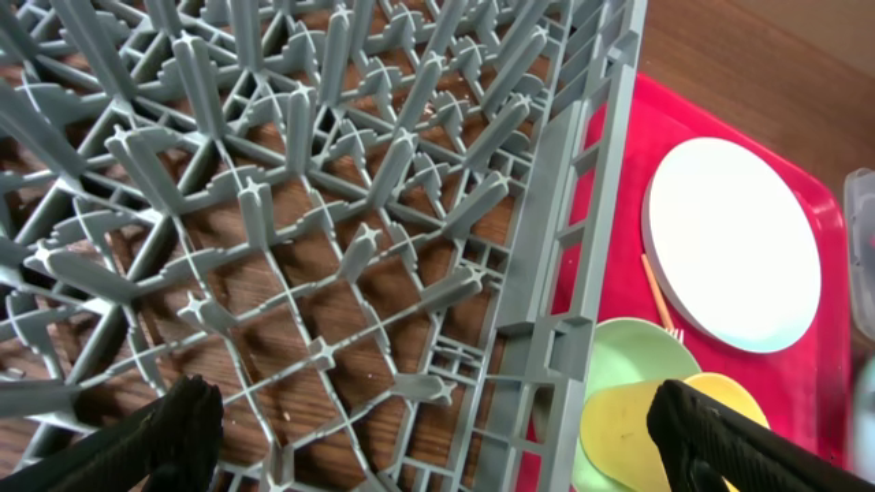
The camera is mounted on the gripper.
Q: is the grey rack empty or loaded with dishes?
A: empty
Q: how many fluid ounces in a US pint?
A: There are 16 US fluid ounces in a US pint.
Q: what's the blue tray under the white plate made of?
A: The tray under the white plate is red, not blue, and it looks like plastic.
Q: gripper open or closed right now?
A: The gripper is open, with its two black fingers spread apart.
Q: How far are the fingers' ends from the plate at (732, 246) (millimetres)?
A: 385 mm
